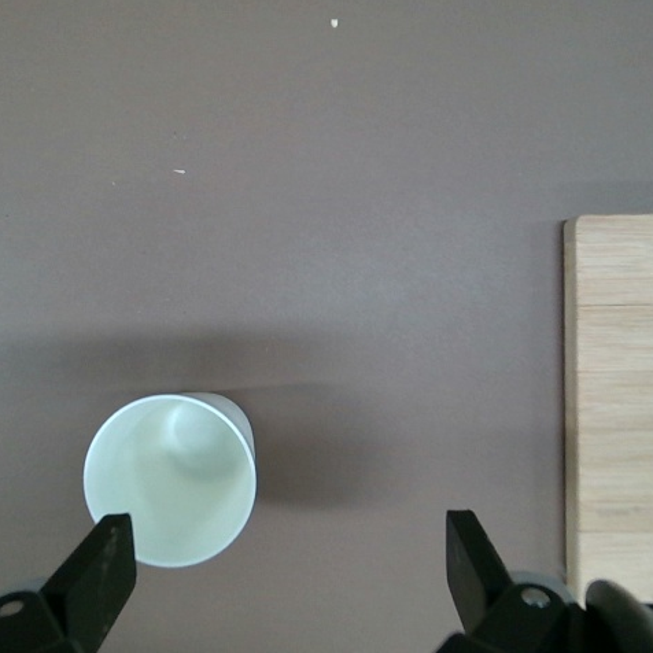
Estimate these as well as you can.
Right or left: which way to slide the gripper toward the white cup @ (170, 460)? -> I'd say left.
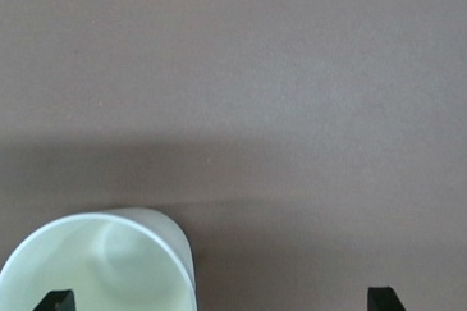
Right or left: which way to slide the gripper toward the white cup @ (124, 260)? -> I'd say left.
